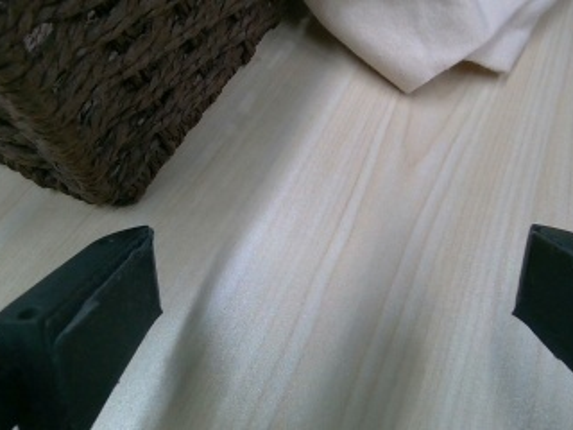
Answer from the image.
dist the surface at (265, 285) to the surface at (367, 203): 1.8 inches
depth at the surface at (265, 285): 4.9 inches
true distance the surface at (367, 163) to the surface at (65, 79): 3.9 inches
measured depth of the surface at (65, 79): 3.6 inches
point-to-point distance the surface at (246, 76)–the surface at (97, 144): 3.0 inches
the surface at (367, 163) depth (from camera): 5.8 inches
